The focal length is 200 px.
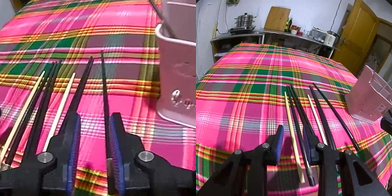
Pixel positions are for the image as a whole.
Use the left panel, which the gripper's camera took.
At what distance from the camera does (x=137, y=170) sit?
78 mm

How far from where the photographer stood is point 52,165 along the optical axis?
0.079 metres

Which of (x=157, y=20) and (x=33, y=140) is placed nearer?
(x=33, y=140)

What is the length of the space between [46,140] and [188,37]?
0.663ft

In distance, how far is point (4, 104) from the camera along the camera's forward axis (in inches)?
11.89

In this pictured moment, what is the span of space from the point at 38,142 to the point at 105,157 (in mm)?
89

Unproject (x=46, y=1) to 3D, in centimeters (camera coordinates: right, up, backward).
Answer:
(-18.2, 33.6, -61.5)

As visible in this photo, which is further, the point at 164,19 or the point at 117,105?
the point at 117,105

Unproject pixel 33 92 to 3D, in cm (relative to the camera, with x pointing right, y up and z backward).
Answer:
(-10.3, 0.8, -30.3)

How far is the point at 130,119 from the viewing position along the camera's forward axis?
234 mm

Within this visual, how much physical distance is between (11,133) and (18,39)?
0.282 m

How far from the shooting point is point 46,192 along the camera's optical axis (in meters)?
0.070

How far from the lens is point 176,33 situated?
0.586ft

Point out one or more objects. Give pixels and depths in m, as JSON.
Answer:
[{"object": "cloth", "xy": [94, 21], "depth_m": 0.406}]

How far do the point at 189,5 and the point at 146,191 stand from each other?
16.4cm

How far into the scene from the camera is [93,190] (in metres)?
0.187

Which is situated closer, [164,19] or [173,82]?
[164,19]

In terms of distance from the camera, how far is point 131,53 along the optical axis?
316 millimetres
